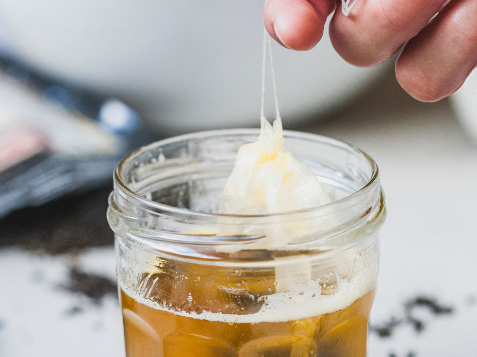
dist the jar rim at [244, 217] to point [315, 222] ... 22 millimeters
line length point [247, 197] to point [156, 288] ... 40 millimeters
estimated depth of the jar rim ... 342 millimeters
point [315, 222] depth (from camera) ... 349 millimeters
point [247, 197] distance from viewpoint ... 373 millimeters
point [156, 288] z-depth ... 361 millimeters
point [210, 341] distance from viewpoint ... 354 millimeters
